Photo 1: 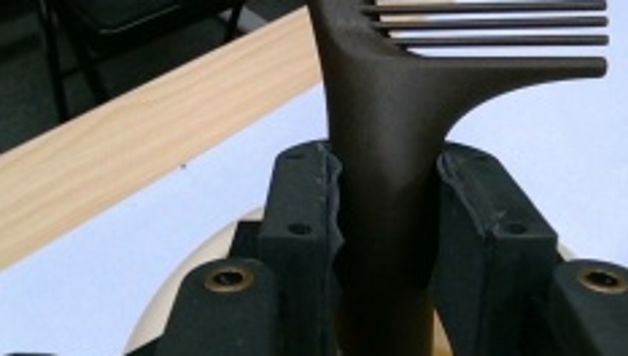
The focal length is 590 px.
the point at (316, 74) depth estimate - 13.3 inches.
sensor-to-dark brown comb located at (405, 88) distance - 3.8 inches.
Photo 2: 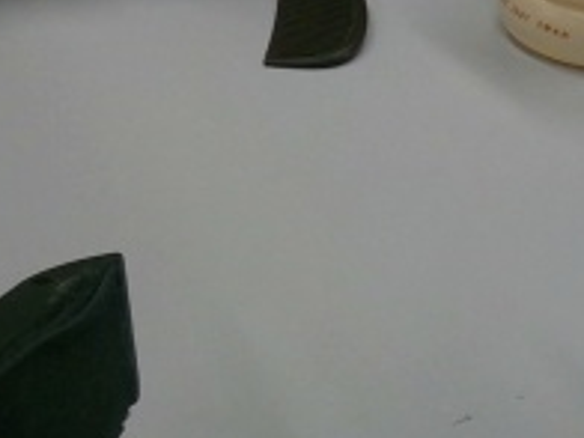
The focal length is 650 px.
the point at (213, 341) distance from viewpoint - 8.0 inches.
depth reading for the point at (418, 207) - 9.7 inches.
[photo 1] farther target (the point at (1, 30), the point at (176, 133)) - The point at (1, 30).
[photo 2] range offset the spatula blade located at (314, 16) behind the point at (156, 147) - 3.1 inches.
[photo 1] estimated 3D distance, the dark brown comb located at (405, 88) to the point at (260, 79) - 10.0 inches.
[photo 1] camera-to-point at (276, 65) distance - 13.9 inches.
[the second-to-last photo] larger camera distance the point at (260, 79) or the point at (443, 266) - The point at (260, 79).
